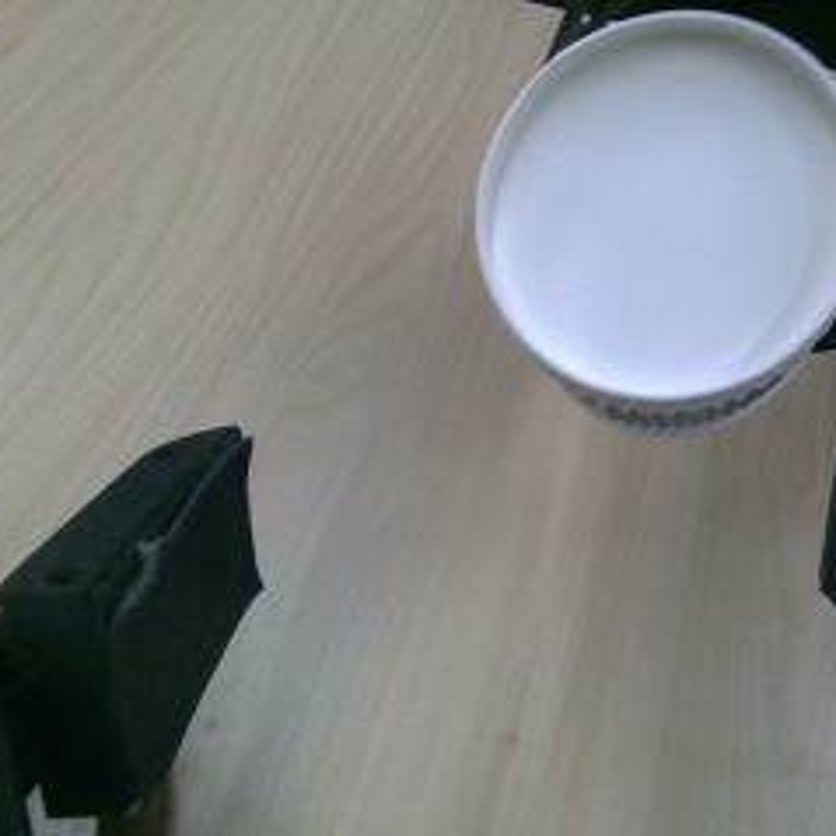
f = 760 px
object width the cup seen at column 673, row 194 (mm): 58
